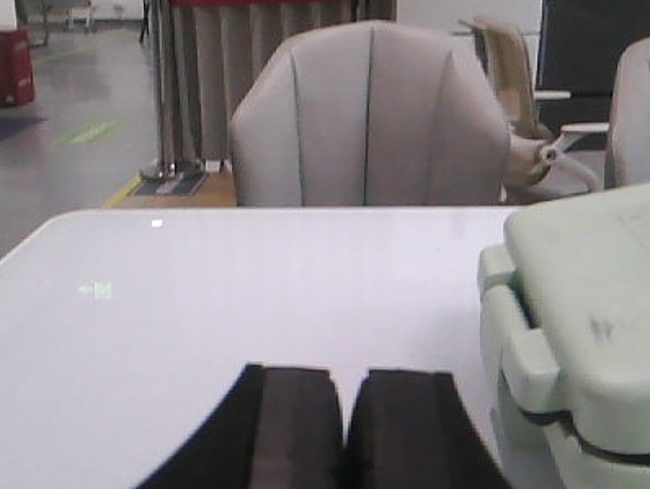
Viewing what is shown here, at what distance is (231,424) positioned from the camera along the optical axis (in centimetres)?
9.9

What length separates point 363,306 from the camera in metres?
0.67

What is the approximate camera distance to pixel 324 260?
30.56 inches

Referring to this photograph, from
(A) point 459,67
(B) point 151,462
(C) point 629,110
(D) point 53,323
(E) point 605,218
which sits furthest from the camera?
(A) point 459,67

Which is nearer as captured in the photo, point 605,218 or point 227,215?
point 605,218

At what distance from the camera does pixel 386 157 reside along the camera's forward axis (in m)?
1.48

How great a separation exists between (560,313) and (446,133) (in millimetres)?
1028

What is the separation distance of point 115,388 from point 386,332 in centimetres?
20.6

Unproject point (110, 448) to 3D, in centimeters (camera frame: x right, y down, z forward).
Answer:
(-12.8, 12.1, 48.3)

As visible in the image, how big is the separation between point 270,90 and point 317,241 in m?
0.65

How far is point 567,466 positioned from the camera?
1.223 ft

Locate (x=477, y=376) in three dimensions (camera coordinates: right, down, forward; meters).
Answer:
(0.105, 0.091, 0.549)

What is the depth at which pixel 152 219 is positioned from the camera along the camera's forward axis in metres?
0.91

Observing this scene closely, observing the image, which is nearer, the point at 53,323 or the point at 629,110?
the point at 53,323

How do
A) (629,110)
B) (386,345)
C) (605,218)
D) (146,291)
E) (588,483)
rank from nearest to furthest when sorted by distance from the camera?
(588,483)
(605,218)
(386,345)
(146,291)
(629,110)

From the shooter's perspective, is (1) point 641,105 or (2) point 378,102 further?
(2) point 378,102

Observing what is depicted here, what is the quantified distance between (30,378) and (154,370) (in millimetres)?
84

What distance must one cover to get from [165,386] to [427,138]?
0.98 meters

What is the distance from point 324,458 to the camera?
0.09 meters

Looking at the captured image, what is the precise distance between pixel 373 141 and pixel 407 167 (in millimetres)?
84

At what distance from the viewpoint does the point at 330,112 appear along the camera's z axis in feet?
4.82

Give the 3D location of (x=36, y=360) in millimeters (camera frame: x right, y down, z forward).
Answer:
(-210, 85, 595)

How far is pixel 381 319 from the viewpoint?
2.121ft
